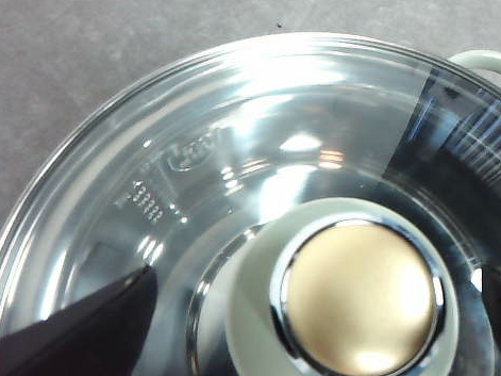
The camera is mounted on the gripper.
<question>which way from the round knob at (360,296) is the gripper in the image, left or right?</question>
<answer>left</answer>
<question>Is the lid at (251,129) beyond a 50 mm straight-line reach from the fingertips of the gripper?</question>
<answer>yes</answer>
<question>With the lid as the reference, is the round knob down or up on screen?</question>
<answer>down</answer>
